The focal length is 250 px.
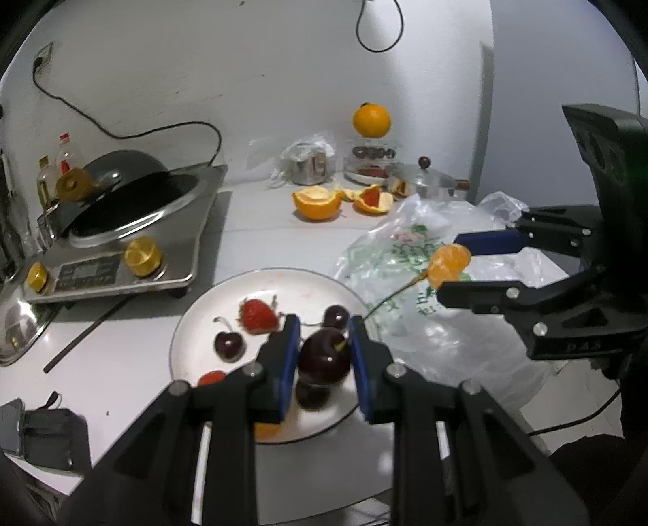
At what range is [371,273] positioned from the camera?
0.311 metres

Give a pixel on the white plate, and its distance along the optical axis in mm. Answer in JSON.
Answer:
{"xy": [284, 285], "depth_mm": 270}

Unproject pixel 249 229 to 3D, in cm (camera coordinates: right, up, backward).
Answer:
(-12.8, 5.5, -41.9)

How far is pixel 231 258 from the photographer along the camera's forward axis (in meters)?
0.349

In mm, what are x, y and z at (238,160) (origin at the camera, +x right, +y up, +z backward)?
(-227, 274, -606)

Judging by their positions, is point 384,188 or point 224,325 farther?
point 384,188

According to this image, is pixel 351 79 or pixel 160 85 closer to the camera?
pixel 160 85

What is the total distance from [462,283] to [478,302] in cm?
1.6

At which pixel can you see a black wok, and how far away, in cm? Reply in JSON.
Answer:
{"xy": [134, 211], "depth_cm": 27.8}

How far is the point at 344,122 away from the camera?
639mm

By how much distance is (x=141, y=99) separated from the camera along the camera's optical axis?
0.407 meters

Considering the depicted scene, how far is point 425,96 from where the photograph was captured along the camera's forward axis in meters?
0.651

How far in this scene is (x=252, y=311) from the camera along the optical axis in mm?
218

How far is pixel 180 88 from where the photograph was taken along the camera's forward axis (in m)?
0.438

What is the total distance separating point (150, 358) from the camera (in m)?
0.201

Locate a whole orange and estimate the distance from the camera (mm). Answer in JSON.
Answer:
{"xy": [371, 120], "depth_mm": 514}

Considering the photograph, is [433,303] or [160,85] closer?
[433,303]

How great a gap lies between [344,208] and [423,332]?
318 mm

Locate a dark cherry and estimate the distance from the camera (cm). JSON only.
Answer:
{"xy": [322, 360], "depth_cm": 10.0}

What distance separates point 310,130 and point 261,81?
200 mm

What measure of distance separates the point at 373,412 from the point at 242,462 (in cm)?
4.2

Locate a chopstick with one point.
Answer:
[80,338]
